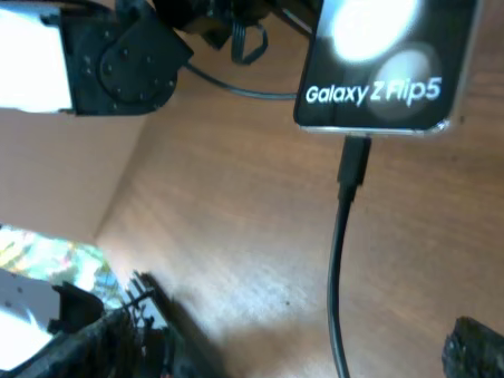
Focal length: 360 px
Does reaching the white text at (384,91) mean moving the hand left or right? Answer: I'm going with right.
Would the jaws have to travel up or down in the wrist-cam image to be aimed directly at the white text at (384,91)? Answer: Up, in the image.
Does the TCP fall short of the white text at (384,91) after 2.5 cm along its heading? Answer: yes
